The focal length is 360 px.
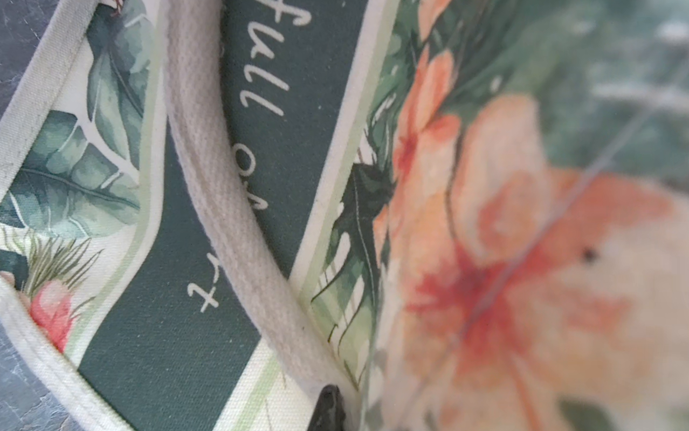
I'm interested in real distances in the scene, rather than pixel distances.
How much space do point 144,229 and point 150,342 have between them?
0.159 feet

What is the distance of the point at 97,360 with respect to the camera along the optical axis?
0.181 metres

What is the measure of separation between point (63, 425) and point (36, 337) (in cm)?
9.8

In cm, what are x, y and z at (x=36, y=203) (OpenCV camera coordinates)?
(-17.2, -0.7, 21.0)

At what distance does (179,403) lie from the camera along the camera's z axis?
156mm

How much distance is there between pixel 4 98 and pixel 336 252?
0.230 meters

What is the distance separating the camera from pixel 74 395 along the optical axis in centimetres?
18.2

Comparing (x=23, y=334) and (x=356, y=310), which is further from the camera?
(x=23, y=334)

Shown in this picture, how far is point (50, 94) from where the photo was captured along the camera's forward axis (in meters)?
0.220

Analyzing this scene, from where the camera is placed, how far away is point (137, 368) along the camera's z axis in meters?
0.166

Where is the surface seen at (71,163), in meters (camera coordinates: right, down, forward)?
(-0.152, -0.028, 0.208)

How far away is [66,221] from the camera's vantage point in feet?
0.659

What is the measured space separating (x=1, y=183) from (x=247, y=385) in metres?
0.191

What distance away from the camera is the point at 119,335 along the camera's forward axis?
0.565 ft

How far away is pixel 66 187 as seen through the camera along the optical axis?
0.671 ft
